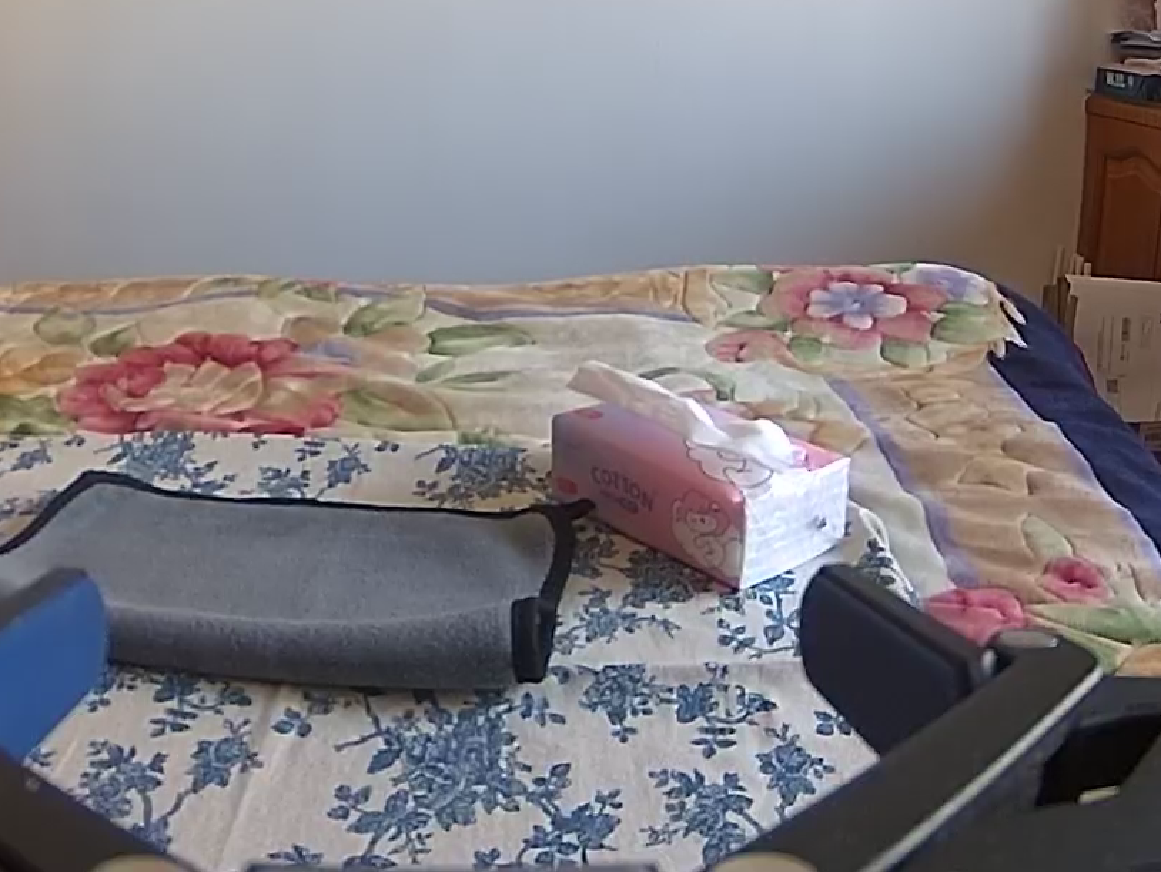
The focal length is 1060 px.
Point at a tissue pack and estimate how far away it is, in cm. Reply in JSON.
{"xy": [740, 521], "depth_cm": 49.9}
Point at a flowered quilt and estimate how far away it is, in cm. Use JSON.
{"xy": [678, 734], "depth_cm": 39.7}
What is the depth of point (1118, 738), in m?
0.072
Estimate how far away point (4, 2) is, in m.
1.808
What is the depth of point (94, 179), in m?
1.886
